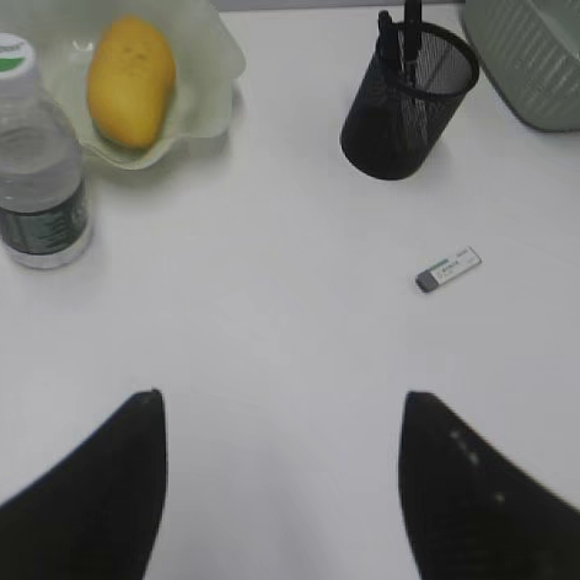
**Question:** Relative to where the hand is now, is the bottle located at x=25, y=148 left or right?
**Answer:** left

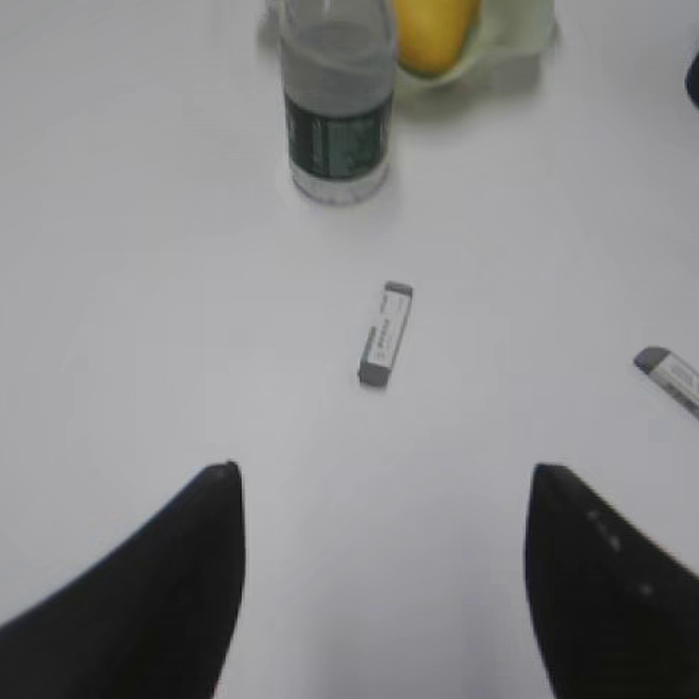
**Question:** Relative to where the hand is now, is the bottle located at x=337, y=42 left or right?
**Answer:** left

